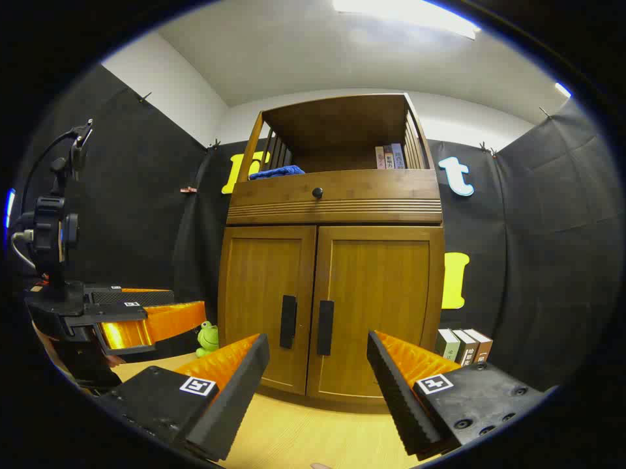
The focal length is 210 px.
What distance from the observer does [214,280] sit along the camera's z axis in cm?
102.3

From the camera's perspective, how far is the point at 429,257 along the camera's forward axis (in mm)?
390

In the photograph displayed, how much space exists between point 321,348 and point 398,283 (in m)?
0.23

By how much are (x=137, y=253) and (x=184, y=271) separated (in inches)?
12.87

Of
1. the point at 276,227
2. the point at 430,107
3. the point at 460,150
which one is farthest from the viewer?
the point at 430,107

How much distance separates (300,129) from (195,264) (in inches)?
39.41

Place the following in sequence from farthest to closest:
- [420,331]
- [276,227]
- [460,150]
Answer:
1. [460,150]
2. [276,227]
3. [420,331]

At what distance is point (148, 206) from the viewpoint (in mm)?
844

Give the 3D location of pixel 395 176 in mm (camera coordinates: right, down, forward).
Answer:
(199, -160, 462)

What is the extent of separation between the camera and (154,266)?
85.7 centimetres

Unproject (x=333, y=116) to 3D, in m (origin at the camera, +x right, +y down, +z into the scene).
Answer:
(0.084, -0.568, 0.750)

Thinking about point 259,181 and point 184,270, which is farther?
point 184,270

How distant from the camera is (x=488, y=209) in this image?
82.1 cm

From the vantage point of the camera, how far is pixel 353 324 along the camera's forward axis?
41.2 cm

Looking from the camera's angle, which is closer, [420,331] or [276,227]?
[420,331]

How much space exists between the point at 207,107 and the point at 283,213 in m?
2.06

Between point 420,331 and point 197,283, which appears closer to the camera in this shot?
point 420,331

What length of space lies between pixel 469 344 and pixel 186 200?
1.53m

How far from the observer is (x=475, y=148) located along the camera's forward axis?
0.93 meters

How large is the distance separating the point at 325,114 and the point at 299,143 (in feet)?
0.87

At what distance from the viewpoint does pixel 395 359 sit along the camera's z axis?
9.3 centimetres

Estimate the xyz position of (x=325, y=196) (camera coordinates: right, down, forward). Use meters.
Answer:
(0.031, -0.107, 0.506)

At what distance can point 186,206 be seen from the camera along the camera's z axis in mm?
1118
